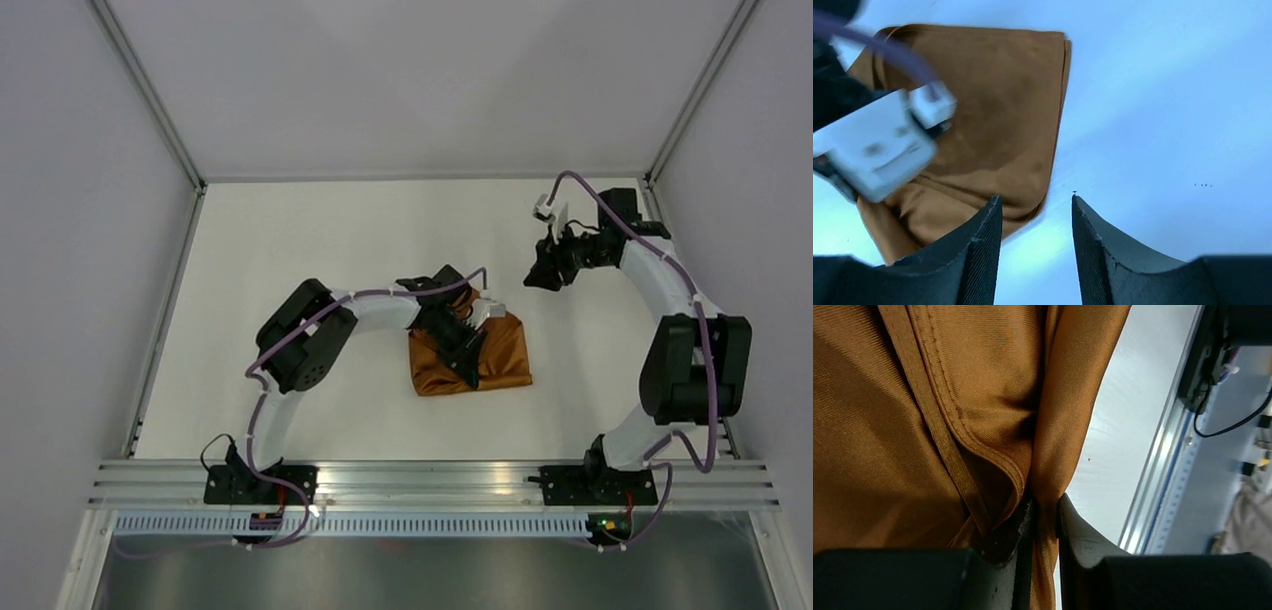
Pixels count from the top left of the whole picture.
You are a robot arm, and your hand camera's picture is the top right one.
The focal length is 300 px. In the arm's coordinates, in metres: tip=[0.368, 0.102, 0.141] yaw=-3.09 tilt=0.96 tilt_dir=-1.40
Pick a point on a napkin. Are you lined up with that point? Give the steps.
Napkin: pixel (1002, 110)
Going straight down, the gripper lands at: (1060, 198)
Offset right in the picture ≈ -0.054 m
Offset up in the picture ≈ 0.084 m
Picture right, in the arm's axes = (cos(yaw), sin(yaw)) = (cos(-3.09), sin(-3.09)) = (-0.999, -0.052)
Picture up, in the arm's axes = (-sin(yaw), cos(yaw)) = (0.052, -0.999)
Move = offset right × picture right + offset up × picture up = -0.054 × (-0.999, -0.052) + 0.084 × (0.052, -0.999) = (0.058, -0.081) m
Target = tip + move = (0.368, 0.102) + (0.058, -0.081) = (0.426, 0.021) m
Length of the move = √(0.058² + (-0.081)²) = 0.100 m
Lined up (within 0.02 m)? 0.100 ≥ 0.02, so no
